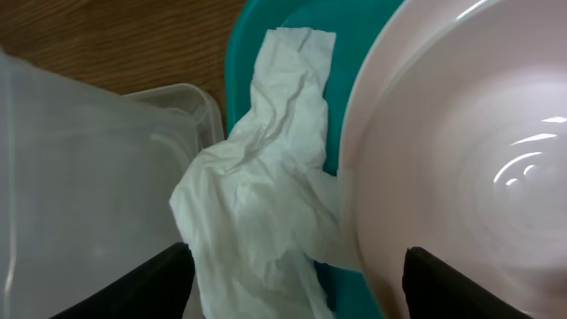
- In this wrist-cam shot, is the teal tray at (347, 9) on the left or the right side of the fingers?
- Right.
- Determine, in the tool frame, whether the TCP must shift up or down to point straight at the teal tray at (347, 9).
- Up.
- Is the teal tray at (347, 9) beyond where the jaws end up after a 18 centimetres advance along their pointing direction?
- nope
